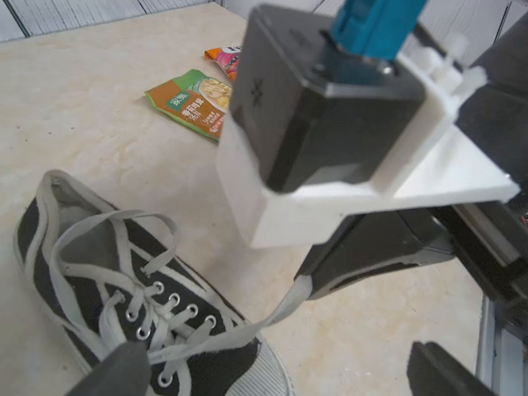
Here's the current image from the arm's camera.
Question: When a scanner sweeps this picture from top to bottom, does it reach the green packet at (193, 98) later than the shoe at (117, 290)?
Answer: no

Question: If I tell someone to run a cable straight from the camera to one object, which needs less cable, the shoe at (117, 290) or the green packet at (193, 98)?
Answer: the shoe

